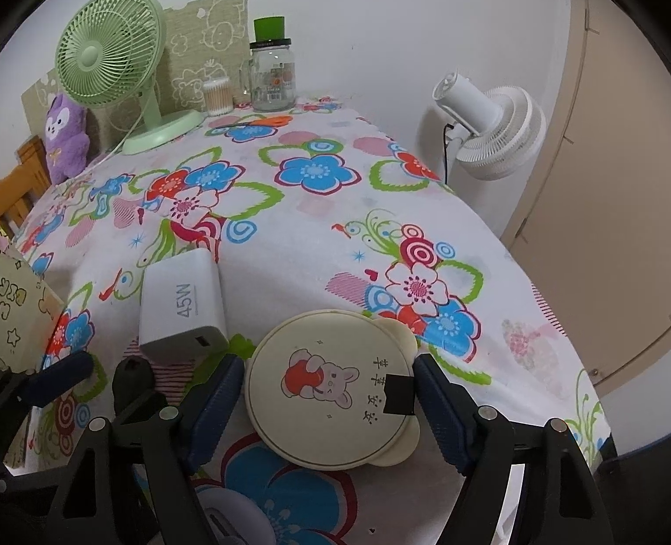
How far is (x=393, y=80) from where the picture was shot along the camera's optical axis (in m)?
0.54

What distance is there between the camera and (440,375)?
0.09 m

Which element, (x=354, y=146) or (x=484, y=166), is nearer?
(x=354, y=146)

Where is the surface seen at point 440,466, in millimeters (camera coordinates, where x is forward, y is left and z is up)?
(93, -49, -88)

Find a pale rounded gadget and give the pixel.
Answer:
(230, 525)

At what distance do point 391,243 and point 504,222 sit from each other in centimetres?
119.7

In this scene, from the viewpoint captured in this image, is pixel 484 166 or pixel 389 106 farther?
pixel 389 106

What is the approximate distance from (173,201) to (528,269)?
1314mm

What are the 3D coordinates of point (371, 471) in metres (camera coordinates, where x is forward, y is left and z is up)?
(0.093, -0.016, -0.086)

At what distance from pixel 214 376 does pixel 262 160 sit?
0.801 ft

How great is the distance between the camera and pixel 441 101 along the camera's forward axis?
1.592 feet

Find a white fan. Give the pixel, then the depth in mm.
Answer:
(491, 133), 481 mm

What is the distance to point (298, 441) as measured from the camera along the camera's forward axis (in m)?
0.09

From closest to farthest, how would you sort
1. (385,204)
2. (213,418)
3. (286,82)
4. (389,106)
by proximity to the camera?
(213,418) < (385,204) < (286,82) < (389,106)

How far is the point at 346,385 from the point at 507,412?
0.295ft

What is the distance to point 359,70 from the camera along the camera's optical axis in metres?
0.51

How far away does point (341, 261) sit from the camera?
0.566 feet

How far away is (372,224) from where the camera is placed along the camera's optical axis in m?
0.20

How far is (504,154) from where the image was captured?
453mm
